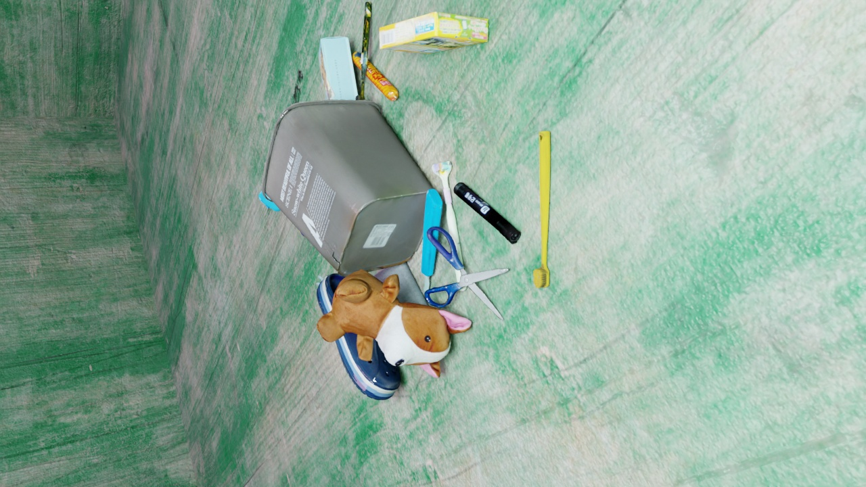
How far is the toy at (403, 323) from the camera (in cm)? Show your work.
Endpoints: (334, 291), (448, 353)
Actual size ≈ 18.8 cm
Apparent size = sqrt((448 - 334)^2 + (353 - 291)^2) = 130 px
Focal length ≈ 620 px
Depth = focal length * actual size / apparent size = 620 * 18.8 / 130 = 89.7 cm
